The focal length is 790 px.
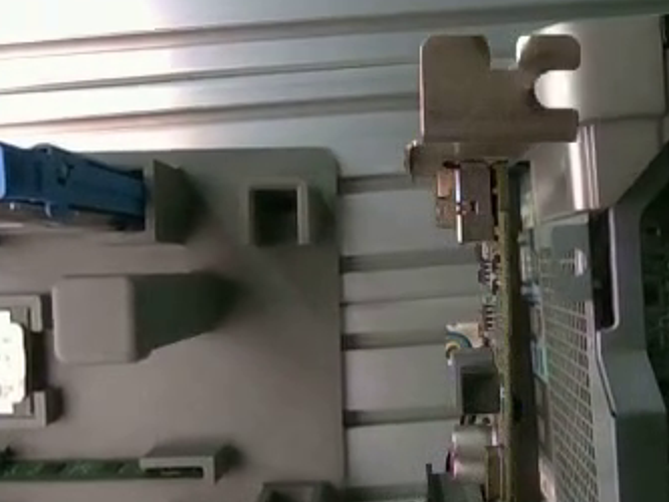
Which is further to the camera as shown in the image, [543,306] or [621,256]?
[543,306]

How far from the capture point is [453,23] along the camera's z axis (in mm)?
401

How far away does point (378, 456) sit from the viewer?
1.321 ft

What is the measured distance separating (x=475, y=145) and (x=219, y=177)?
0.937 feet

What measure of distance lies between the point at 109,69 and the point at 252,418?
19.1 cm

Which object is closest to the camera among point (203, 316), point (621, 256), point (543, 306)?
point (621, 256)

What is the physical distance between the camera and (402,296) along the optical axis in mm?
402

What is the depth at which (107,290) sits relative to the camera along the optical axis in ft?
0.876

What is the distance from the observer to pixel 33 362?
1.333ft

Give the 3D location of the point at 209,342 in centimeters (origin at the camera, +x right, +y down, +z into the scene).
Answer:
(-6.2, 4.7, 40.7)

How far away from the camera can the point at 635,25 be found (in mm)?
228

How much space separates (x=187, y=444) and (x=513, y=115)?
12.49 inches

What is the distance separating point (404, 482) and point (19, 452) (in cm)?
19.6

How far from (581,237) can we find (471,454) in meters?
0.113

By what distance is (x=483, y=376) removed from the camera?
157mm

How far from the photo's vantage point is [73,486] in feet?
1.350

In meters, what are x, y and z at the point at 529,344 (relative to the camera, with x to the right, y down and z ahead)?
(0.097, 0.047, 0.385)

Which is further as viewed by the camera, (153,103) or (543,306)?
(153,103)

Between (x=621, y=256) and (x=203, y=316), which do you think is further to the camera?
(x=203, y=316)

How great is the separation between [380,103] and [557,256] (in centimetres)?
18.2

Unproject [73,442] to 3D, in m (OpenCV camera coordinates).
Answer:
(-0.131, 0.098, 0.413)

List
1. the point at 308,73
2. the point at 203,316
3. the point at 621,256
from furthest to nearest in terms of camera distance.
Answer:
1. the point at 308,73
2. the point at 203,316
3. the point at 621,256

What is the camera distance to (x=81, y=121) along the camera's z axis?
1.382ft
